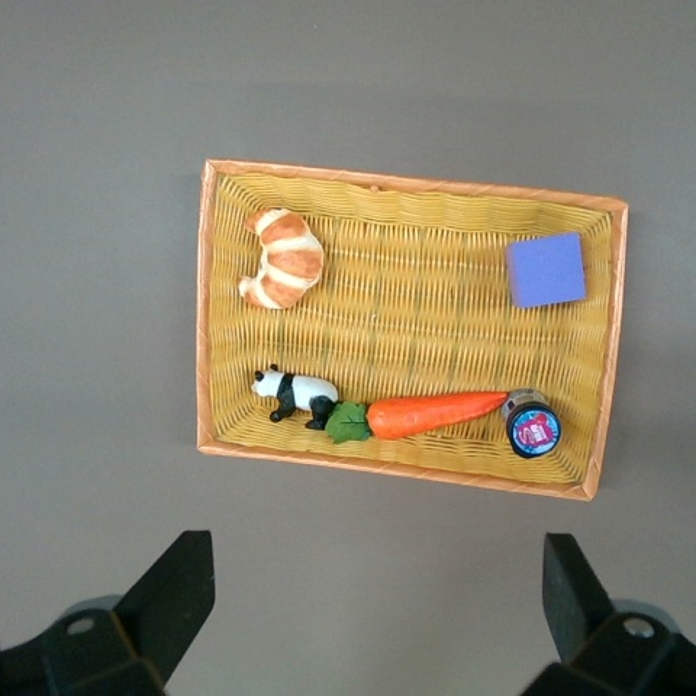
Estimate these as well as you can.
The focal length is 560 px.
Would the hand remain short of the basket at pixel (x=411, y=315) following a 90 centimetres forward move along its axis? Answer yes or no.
No
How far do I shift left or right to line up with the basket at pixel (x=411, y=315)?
Right 0.7 centimetres
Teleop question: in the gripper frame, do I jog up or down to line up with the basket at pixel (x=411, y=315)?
Up
